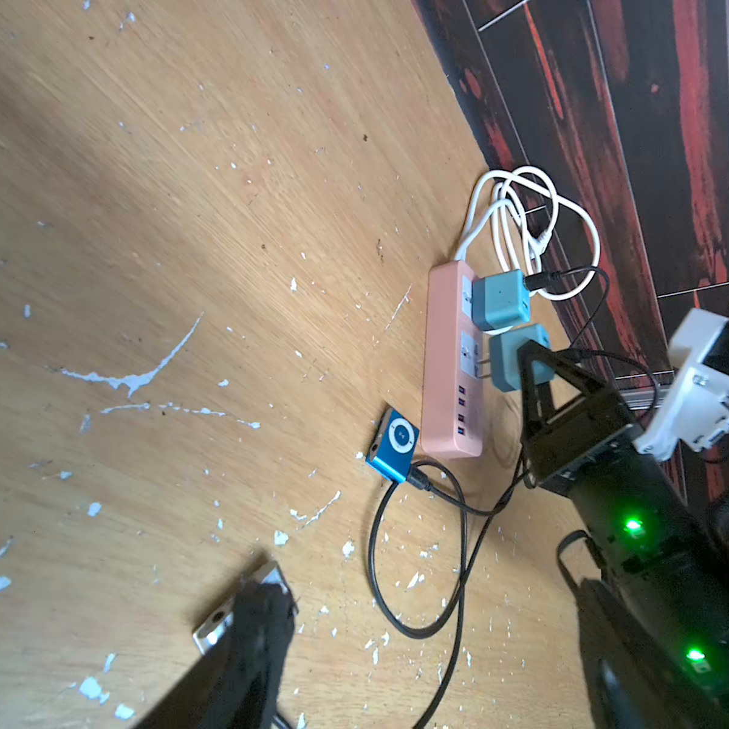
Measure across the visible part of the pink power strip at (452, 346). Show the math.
True span: about 15.5 cm
Opposite edges: (451, 457), (454, 261)
Span in the image = sqrt((454 - 451)^2 + (457 - 261)^2) = 196 px
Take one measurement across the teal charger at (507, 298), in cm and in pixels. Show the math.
True span: about 4.7 cm
Opposite edges: (472, 306), (529, 294)
Span in the image = sqrt((529 - 472)^2 + (306 - 294)^2) = 58 px
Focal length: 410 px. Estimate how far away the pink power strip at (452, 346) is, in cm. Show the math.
Distance from the camera = focal length * true span / span in the image = 410 * 15.5 / 196 = 32.4 cm
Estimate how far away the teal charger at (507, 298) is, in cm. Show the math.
Distance from the camera = focal length * true span / span in the image = 410 * 4.7 / 58 = 33.2 cm
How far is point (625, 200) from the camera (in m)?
0.550
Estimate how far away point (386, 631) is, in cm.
26.6
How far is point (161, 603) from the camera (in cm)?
16.3
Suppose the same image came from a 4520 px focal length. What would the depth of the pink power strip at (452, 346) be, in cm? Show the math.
Distance from the camera = focal length * true span / span in the image = 4520 * 15.5 / 196 = 357.4 cm
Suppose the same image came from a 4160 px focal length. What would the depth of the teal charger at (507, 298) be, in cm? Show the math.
Distance from the camera = focal length * true span / span in the image = 4160 * 4.7 / 58 = 337.1 cm
